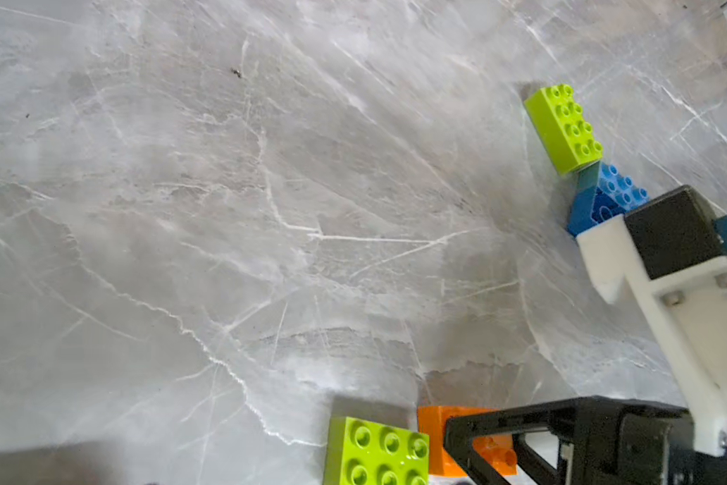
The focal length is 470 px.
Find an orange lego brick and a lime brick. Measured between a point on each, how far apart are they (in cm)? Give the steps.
Orange lego brick: pixel (443, 465), depth ~ 23.8 cm
Lime brick: pixel (377, 456), depth ~ 22.7 cm
Gap across the image ~ 3.6 cm
Depth gap = 23.8 - 22.7 = 1.1 cm
Distance = sqrt(gap across the image**2 + depth gap**2) = sqrt(3.6**2 + 1.1**2) = 3.8 cm
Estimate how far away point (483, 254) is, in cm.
32.0
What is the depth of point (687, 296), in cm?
19.7
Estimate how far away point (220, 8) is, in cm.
30.3
